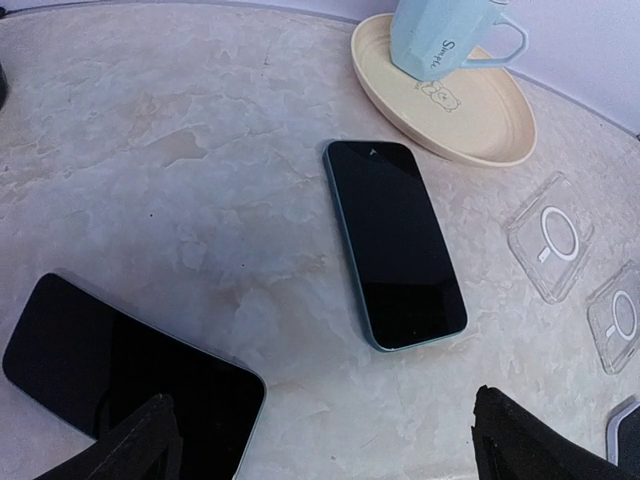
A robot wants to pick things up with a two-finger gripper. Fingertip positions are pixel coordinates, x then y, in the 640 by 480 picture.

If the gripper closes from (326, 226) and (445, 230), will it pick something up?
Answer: Yes

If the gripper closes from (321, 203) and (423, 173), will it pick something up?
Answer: No

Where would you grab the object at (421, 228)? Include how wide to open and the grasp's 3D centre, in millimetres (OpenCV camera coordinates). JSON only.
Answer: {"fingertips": [[328, 242], [446, 231]], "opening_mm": 90, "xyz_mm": [47, -3, 231]}

